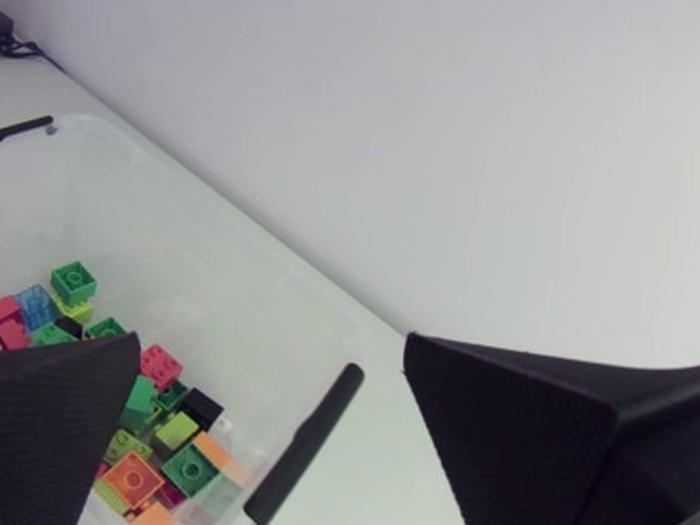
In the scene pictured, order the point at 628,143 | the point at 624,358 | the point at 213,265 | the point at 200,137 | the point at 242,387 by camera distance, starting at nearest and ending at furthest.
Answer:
the point at 213,265
the point at 242,387
the point at 628,143
the point at 624,358
the point at 200,137

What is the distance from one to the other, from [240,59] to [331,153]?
0.584 ft

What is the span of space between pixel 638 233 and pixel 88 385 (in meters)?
0.510

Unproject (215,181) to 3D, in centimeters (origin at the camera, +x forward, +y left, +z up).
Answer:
(60.5, 19.5, 11.8)

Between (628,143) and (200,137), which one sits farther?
(200,137)

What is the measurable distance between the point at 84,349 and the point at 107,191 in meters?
0.273

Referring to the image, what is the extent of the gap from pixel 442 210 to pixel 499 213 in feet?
0.223

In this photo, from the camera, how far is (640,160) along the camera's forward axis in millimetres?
380

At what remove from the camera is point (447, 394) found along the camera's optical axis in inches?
3.35

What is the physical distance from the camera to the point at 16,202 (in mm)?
252

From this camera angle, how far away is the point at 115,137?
0.280m

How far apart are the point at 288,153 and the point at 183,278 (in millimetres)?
294

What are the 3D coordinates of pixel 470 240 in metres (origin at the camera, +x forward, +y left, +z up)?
(0.498, -0.143, 0.024)

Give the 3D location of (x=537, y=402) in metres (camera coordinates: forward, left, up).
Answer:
(0.059, -0.029, -0.021)

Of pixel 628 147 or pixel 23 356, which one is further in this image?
pixel 628 147

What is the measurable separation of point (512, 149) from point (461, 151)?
59 mm

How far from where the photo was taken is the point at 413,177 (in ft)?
1.625

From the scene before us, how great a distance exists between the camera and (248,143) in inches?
22.07

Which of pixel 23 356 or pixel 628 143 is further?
pixel 628 143

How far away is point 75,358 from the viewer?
65 millimetres

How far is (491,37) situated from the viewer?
15.53 inches

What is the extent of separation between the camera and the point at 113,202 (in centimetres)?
29.8

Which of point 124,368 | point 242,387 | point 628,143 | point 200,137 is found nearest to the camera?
point 124,368
